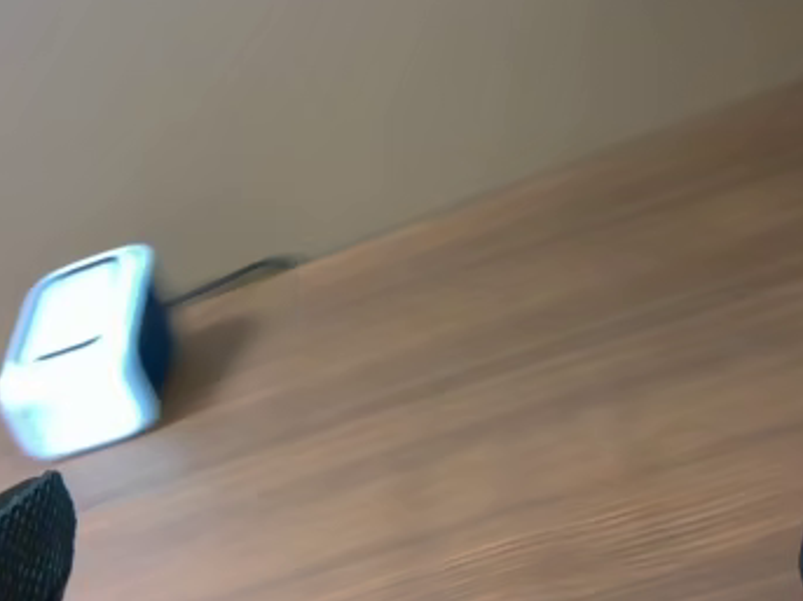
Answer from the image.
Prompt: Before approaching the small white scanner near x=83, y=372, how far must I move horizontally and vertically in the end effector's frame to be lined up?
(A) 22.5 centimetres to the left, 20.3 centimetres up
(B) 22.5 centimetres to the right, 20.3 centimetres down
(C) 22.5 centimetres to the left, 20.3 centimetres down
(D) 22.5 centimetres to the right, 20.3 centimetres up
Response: (C) 22.5 centimetres to the left, 20.3 centimetres down

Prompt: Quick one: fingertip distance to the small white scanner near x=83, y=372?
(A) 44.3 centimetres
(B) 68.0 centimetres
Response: (A) 44.3 centimetres

